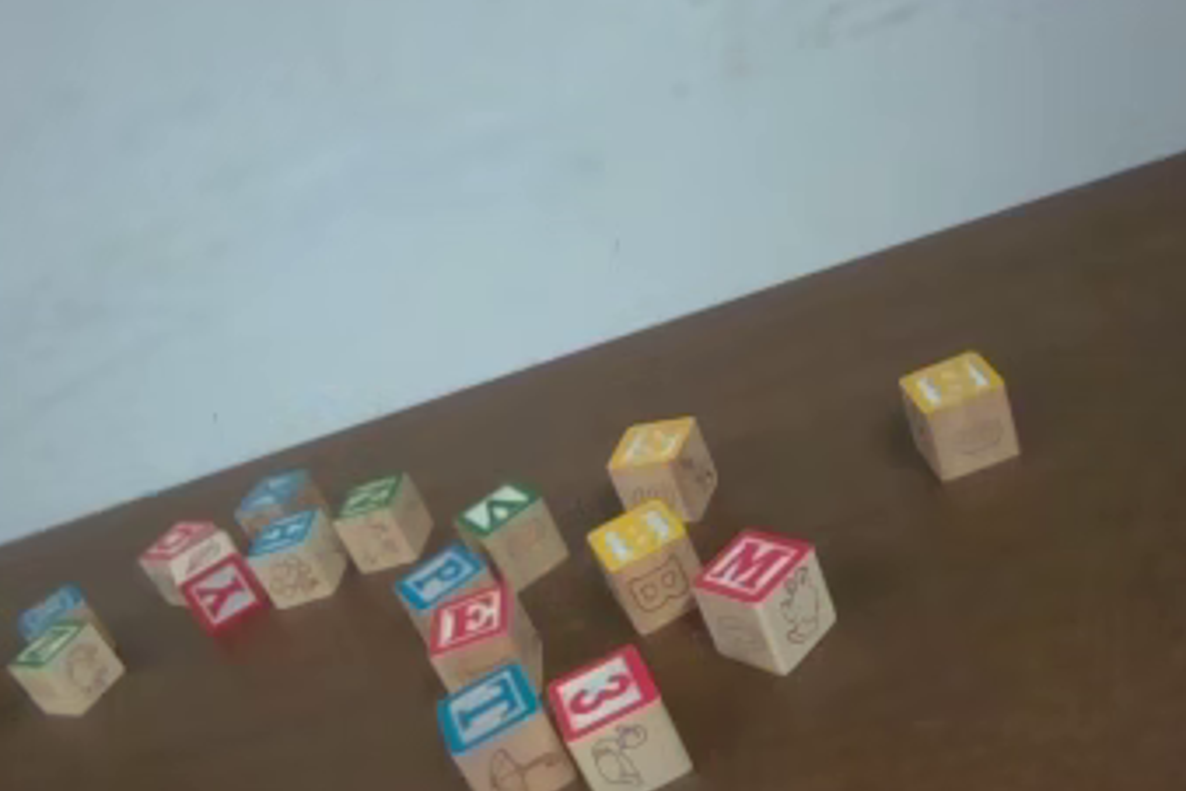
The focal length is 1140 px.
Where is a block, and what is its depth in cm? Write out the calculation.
Position in the image: (624, 747)
Edge pixels: (573, 751), (663, 706)
Size in pixels = √((663 - 573)² + (751 - 706)²) = 101 px
True size ≈ 3.0 cm
Depth = focal length · true size / size in pixels = 1140 · 3.0 / 101 = 33.9 cm
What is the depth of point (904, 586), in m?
0.376
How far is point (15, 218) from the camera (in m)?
0.625
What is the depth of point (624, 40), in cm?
55.9
